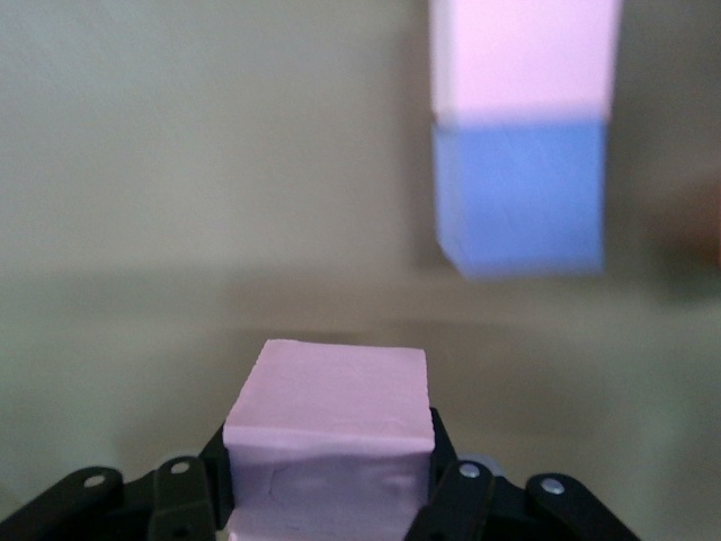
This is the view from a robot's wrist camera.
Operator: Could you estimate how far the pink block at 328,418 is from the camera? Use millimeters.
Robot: 131
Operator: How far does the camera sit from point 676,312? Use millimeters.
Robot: 256
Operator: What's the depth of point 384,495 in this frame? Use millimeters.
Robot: 129
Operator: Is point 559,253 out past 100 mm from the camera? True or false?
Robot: True
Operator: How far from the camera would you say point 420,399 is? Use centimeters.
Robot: 14.4
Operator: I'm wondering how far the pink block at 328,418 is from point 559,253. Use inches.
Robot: 4.6
